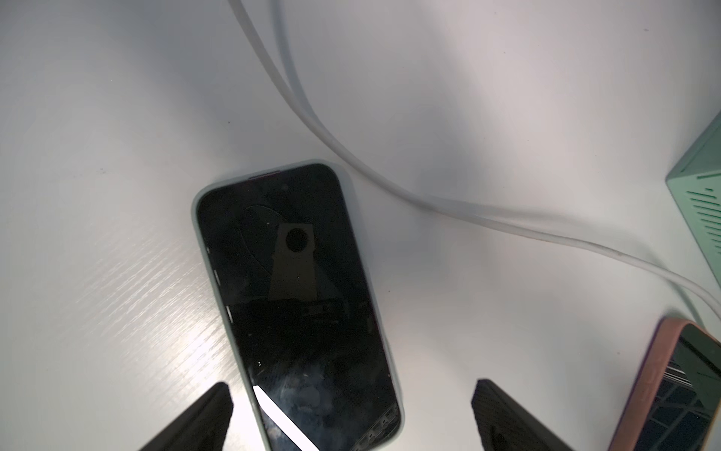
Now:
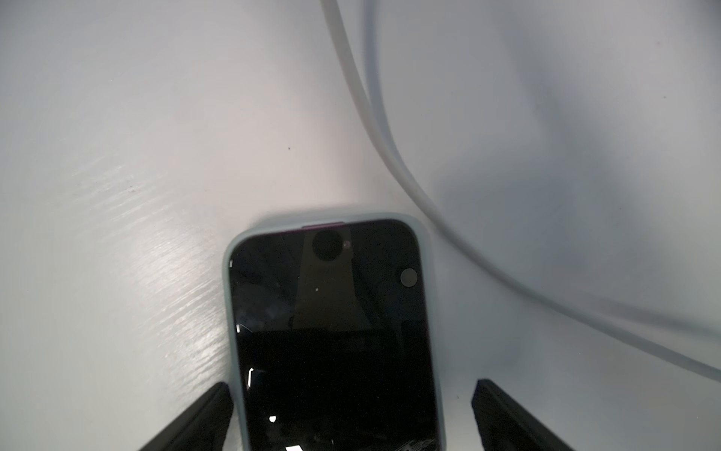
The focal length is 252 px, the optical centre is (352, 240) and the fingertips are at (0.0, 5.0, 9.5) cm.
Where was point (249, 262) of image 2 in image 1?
[211, 211]
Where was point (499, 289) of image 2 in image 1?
[406, 207]
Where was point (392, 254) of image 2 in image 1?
[322, 191]
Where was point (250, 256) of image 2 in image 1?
[212, 206]
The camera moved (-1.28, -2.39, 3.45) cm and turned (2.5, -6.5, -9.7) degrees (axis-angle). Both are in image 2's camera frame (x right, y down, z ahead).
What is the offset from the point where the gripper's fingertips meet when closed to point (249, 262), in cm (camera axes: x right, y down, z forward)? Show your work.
Same point in image 1: (211, 211)
Lens distortion: small
Without the rotation = (211, 211) rotated by (-2.5, 6.5, 9.7) degrees = (252, 204)
Shift in y = 204 - 262 = -58 px
Pixels from centre = 204 - 240 = -36 px
Depth = (focal length · move down - pixels from centre · move ahead) / shift = (252 · (-2.39) - (-36) · 3.45) / (-58) = (-602.28 - (-124.2)) / (-58) = -478.08 / (-58) = 8.2 cm
Right of the camera = (x - centre x) · depth / focal length = (249 - 352) · 8.2 / 252 = -3.4 cm
Down from the camera = (y - centre y) · depth / focal length = (262 - 240) · 8.2 / 252 = 0.7 cm
Offset = (right, down, depth) - fingertips = (-3.4, 0.7, 8.2) - (0.0, 5.0, 9.5) = (-3.4, -4.3, -1.3) cm
Would the fingertips close on that exact spot? no
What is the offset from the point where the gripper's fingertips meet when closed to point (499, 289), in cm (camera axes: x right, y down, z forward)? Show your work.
Same point in image 1: (406, 207)
Lens distortion: small, but non-square pixels can throw off triangulation
Estimated depth ≈ 10.6 cm
Right of the camera ≈ 6.2 cm
Down from the camera ≈ 1.9 cm
Offset = (right, down, depth) - fingertips = (6.2, 1.9, 10.6) - (0.0, 5.0, 9.5) = (6.2, -3.1, 1.1) cm
Would the fingertips close on that exact spot? no
